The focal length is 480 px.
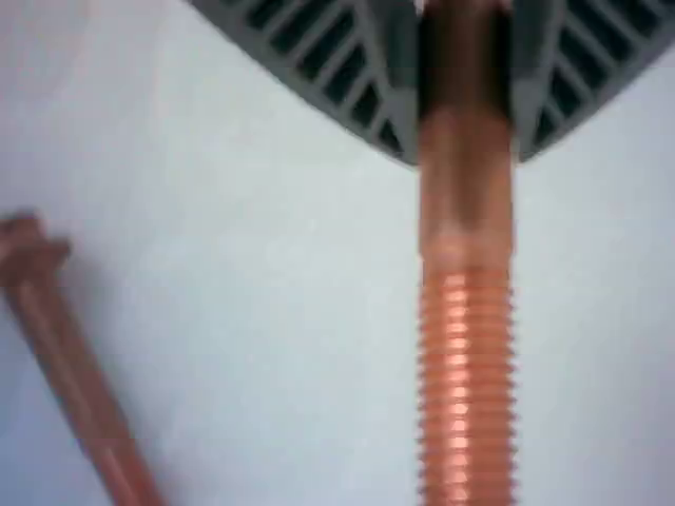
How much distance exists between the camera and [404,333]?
8.97 inches

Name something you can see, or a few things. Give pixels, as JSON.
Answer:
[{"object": "held bolt", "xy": [464, 348]}]

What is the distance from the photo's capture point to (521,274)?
0.214m

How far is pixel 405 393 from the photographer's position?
0.765 ft

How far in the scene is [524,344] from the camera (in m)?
0.219

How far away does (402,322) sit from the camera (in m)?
0.227

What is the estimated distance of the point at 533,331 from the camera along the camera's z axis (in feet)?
0.713

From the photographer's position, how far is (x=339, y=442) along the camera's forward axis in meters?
0.243

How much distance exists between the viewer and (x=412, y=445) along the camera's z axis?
0.778 ft
